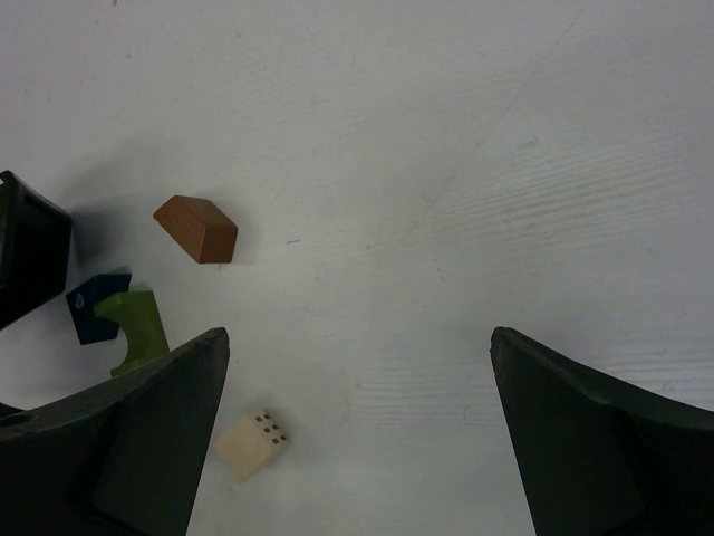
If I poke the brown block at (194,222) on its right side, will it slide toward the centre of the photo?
No
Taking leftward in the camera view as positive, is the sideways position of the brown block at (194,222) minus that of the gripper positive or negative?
Positive
